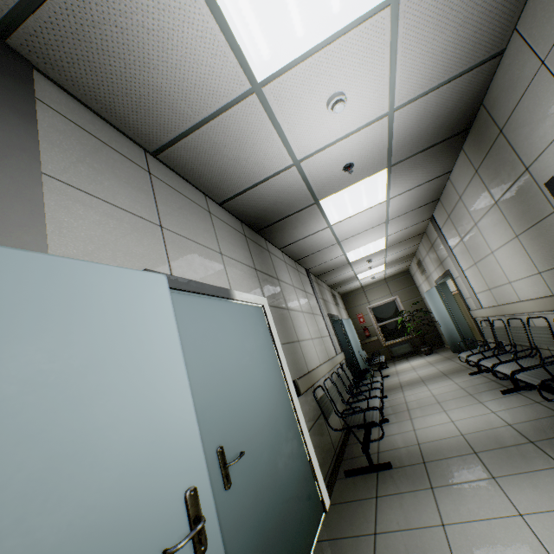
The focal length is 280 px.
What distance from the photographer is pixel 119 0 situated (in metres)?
1.36

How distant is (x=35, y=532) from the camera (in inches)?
27.9

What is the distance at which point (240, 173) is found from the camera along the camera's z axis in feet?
9.20

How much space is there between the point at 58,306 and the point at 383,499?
304 cm

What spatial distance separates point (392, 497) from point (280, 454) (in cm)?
119

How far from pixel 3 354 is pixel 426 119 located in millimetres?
3681

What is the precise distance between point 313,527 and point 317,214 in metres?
3.59

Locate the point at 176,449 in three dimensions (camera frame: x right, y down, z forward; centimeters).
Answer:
(-41, 71, 114)

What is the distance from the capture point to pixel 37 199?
1208 millimetres

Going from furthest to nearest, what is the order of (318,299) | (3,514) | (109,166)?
1. (318,299)
2. (109,166)
3. (3,514)

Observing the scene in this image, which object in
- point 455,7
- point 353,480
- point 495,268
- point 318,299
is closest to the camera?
point 455,7

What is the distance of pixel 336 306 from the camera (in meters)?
9.45

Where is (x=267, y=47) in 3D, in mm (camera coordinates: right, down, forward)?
(-58, -1468, 1770)

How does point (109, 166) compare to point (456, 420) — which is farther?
point (456, 420)

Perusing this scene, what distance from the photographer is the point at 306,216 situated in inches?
164

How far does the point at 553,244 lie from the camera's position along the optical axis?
281 cm

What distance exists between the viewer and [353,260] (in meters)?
7.38

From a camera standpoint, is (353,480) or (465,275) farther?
(465,275)

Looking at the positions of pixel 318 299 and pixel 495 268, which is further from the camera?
pixel 318 299

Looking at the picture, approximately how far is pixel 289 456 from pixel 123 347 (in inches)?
76.7

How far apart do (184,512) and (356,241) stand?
18.3ft

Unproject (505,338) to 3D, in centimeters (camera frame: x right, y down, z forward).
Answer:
(379, 101, 459)

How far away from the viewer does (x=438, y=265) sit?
7082mm
